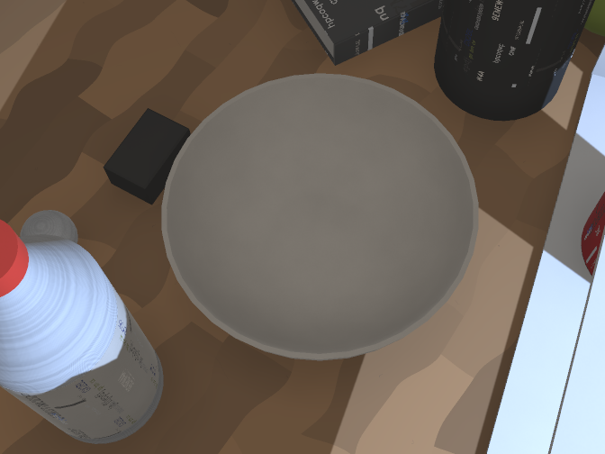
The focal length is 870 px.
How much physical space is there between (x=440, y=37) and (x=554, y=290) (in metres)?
0.178

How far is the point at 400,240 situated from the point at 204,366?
142mm

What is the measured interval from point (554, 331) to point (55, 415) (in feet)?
0.937

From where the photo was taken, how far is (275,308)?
0.522 meters

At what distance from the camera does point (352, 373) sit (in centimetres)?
51.1

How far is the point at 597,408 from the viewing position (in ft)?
0.966

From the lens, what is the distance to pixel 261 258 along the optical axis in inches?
21.23

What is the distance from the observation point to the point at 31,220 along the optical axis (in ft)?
1.725

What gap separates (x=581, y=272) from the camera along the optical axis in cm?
52.7

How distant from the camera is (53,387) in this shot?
0.388m

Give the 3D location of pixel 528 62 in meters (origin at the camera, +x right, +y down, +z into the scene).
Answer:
(0.136, -0.099, 0.520)

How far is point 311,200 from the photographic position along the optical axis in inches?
21.88

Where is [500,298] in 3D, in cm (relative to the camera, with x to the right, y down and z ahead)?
(12.1, 4.4, 52.7)

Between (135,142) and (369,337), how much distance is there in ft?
0.644

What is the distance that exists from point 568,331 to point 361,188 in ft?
0.506

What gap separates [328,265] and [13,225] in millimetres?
205

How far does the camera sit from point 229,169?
54.2cm

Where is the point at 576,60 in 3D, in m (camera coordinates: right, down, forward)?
(0.190, -0.115, 0.598)
